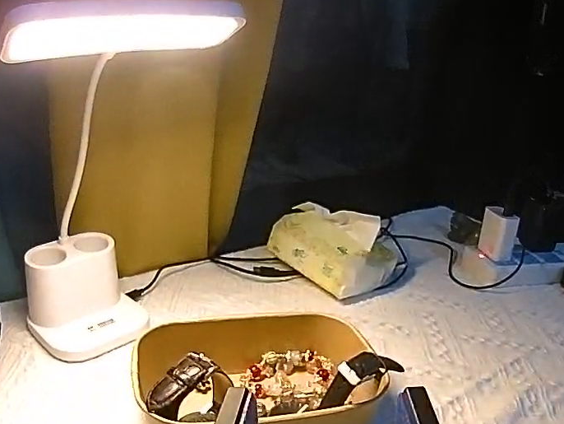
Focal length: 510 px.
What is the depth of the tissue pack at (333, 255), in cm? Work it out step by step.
True size ≈ 9.1 cm
Opposite edges: (315, 284), (361, 214)
Size in pixels = √((361 - 315)² + (284 - 214)²) = 84 px
Distance from the camera = focal length · true size / size in pixels = 510 · 9.1 / 84 = 55.2 cm
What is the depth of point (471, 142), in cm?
100.1
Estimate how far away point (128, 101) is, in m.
0.432
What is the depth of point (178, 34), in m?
0.287
